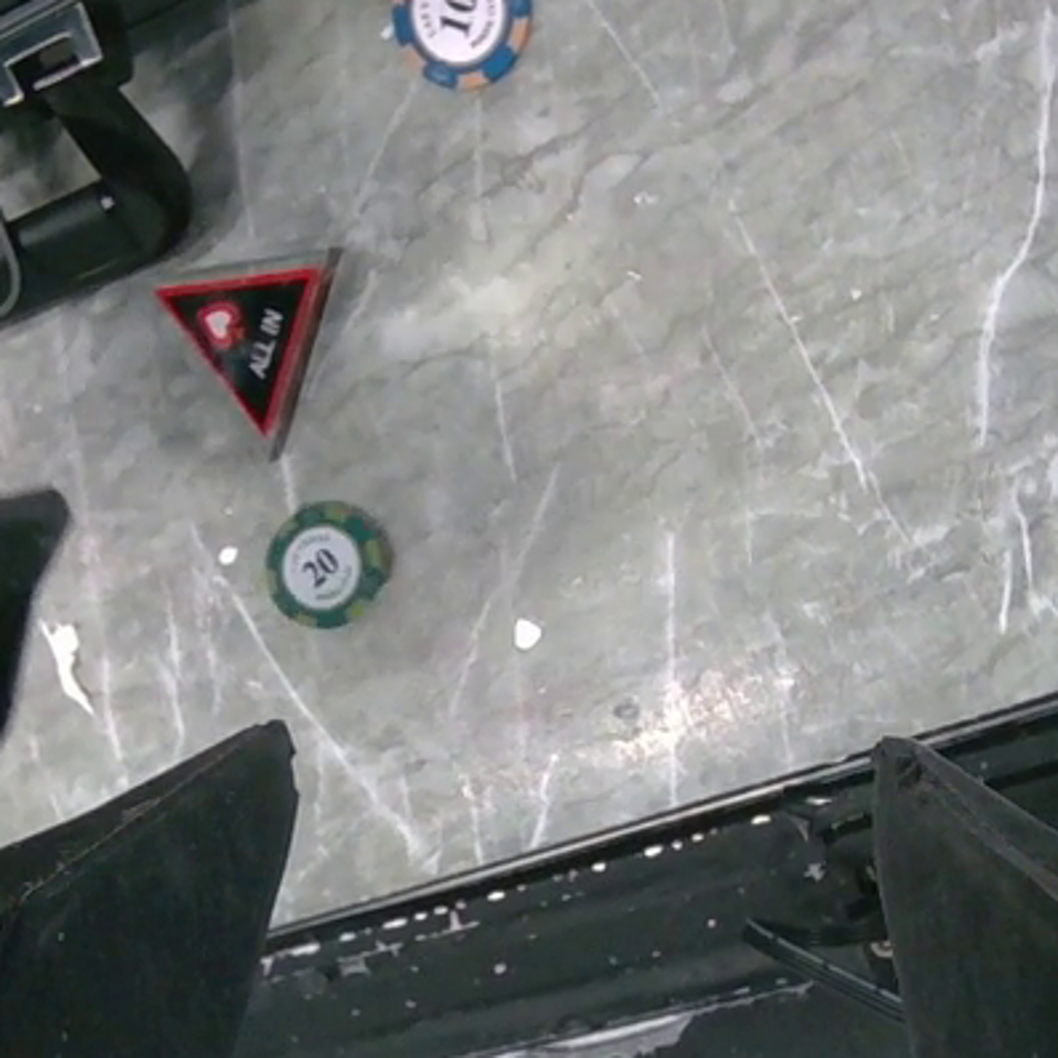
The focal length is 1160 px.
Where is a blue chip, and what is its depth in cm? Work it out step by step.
Position in the image: (475, 27)
Edges: (395, 33), (529, 33)
Size in the image = 529 - 395 = 134 px
Real size ≈ 3.9 cm
Depth = focal length × real size / size in the image = 1160 × 3.9 / 134 = 33.8 cm
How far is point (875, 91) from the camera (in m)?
0.304
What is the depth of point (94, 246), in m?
0.346
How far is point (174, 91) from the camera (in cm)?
34.6
